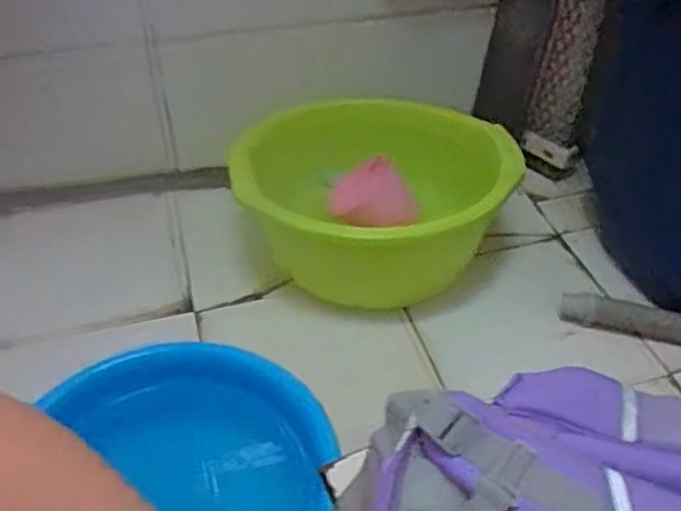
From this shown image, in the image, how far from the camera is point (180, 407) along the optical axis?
31.21 inches

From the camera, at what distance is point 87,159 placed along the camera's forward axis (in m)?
1.41

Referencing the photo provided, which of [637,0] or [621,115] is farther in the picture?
[621,115]

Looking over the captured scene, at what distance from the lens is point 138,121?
1.36 metres

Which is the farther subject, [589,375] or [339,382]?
[339,382]

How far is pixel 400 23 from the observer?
3.995ft

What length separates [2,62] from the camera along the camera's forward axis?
3.582ft

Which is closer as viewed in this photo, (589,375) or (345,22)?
(589,375)

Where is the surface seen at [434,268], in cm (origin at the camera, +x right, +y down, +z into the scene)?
(13.7, 1.8, 100.6)

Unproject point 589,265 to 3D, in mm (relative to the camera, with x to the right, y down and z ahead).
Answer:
(417, 17, 1155)

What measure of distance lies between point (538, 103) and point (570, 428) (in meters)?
0.82

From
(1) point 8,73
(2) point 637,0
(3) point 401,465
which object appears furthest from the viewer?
(1) point 8,73

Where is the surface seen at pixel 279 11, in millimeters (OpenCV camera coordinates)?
(-97, -388, 1103)

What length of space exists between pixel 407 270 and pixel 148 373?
1.294 feet

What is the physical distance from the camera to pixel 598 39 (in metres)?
1.07

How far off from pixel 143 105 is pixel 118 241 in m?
0.32

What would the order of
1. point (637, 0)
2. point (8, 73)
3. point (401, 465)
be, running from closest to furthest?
1. point (401, 465)
2. point (637, 0)
3. point (8, 73)

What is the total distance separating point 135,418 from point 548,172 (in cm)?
80.0

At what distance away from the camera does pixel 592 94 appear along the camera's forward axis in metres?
1.14

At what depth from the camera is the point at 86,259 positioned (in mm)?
1128

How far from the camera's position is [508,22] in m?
1.17

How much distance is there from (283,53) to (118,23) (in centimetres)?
29.2

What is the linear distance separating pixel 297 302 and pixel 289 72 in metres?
0.49
